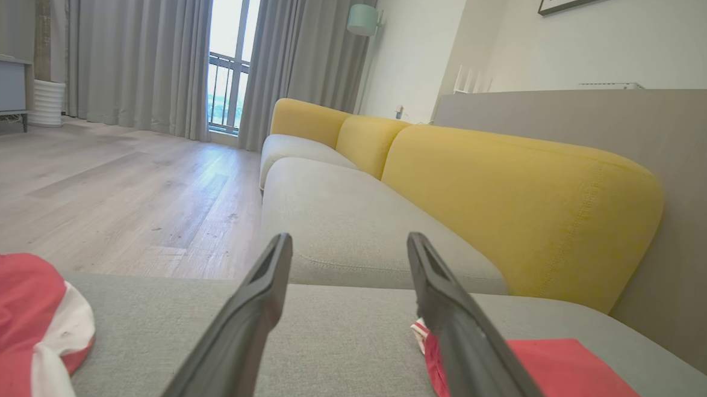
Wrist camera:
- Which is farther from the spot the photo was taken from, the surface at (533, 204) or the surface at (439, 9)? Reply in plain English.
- Of the surface at (533, 204) and the surface at (439, 9), the more remote from the camera is the surface at (439, 9).
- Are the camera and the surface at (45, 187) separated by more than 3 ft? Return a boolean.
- true
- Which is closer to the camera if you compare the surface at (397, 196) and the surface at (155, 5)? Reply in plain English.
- The surface at (397, 196) and the surface at (155, 5) differ in depth, and the closer of them is the surface at (397, 196).
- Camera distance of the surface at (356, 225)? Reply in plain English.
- In this image, the depth of the surface at (356, 225) is roughly 2.3 ft.
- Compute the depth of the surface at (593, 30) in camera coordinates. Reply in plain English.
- The camera is separated from the surface at (593, 30) by 4.2 ft.
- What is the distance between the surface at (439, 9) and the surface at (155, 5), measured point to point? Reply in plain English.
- The surface at (155, 5) lies at a distance from the surface at (439, 9) of about 8.9 ft.
